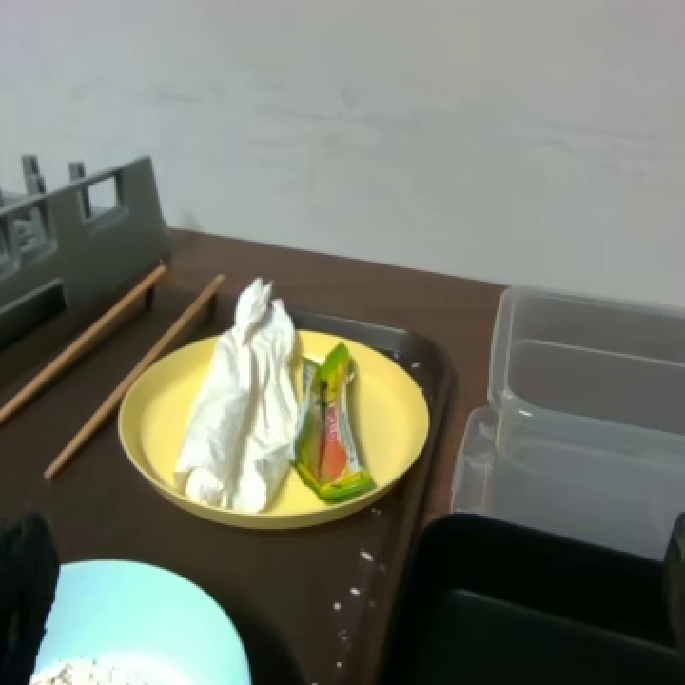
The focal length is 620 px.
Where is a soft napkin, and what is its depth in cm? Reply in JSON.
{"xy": [236, 448], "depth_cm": 34.1}
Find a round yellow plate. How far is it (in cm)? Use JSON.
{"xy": [389, 410], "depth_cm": 39.3}
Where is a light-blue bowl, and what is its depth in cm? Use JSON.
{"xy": [132, 611], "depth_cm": 23.8}
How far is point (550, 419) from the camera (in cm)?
24.9
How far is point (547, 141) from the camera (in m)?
0.537
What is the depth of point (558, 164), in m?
0.543
